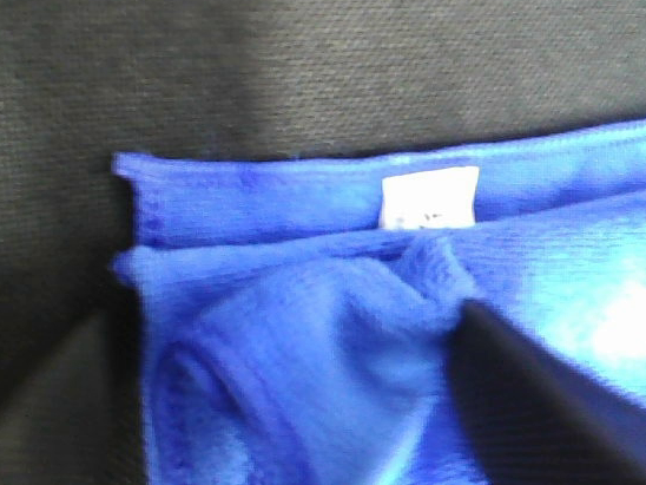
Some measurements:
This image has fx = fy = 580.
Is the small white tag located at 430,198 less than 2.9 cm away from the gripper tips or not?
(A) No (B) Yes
A
